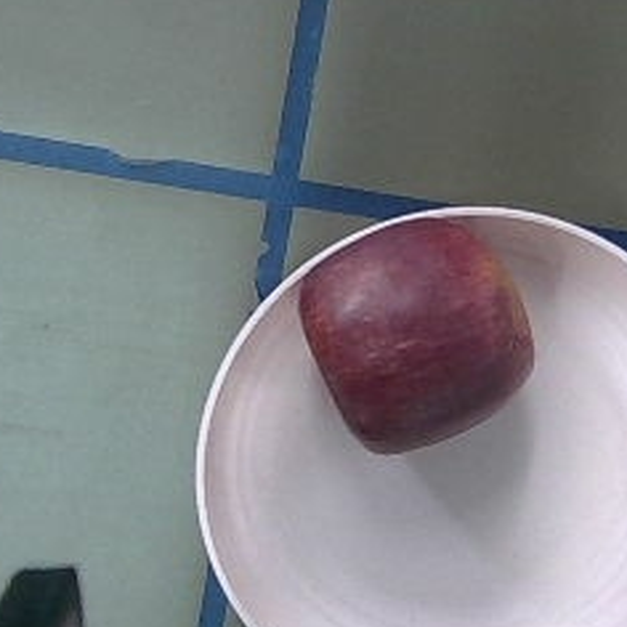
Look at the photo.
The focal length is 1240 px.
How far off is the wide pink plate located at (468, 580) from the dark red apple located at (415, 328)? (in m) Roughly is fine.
about 0.14 m
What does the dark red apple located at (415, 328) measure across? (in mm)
about 68 mm
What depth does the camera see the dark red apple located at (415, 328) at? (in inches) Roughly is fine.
about 15 in
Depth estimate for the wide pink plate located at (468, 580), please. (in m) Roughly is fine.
about 0.48 m
